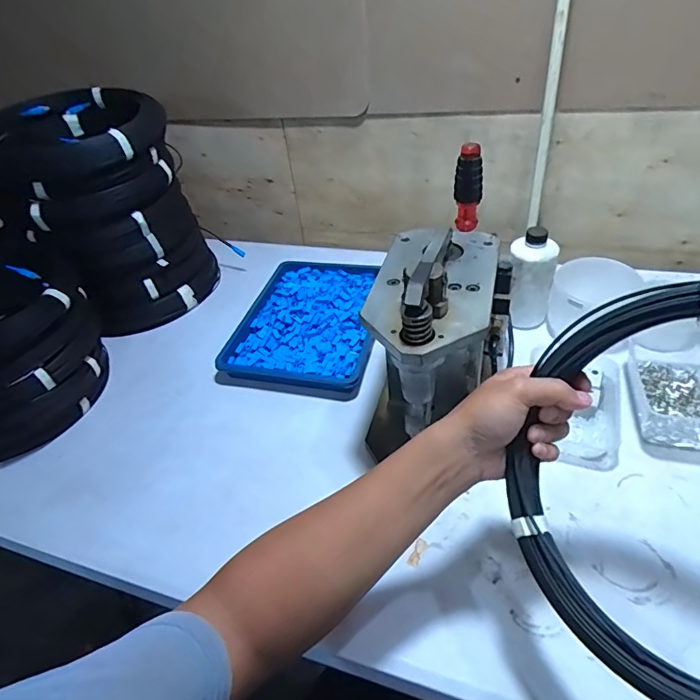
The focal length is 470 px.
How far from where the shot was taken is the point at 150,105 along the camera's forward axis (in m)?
0.738

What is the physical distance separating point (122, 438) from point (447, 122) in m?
0.799

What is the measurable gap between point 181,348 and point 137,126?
0.357 metres

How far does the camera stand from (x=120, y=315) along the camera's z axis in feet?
2.744

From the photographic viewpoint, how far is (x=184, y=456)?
2.135 feet

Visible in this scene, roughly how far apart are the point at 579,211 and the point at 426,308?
665 millimetres

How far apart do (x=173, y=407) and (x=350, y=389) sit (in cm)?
27.7

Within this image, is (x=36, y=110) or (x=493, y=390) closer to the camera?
(x=493, y=390)

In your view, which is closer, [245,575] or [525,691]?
[245,575]

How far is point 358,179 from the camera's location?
1.045 m

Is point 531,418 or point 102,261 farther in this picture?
point 102,261

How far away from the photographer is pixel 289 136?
1.008m

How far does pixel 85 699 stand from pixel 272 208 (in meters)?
1.048

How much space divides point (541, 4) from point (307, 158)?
1.653ft

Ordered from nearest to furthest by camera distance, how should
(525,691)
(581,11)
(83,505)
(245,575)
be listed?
(245,575), (525,691), (83,505), (581,11)

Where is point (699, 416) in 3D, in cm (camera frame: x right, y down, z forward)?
(45.4, 8.7, 60.9)

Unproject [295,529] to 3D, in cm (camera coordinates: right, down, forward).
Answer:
(-4.6, 15.0, 39.2)

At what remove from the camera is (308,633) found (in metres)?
0.369

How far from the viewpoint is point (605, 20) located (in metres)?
0.731

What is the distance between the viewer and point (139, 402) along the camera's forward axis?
736 mm

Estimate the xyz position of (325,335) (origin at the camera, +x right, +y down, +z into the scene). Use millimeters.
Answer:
(-42, -26, 804)

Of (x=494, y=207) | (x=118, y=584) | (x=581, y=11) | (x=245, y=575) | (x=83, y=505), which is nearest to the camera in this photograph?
(x=245, y=575)

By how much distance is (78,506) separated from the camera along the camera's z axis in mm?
589
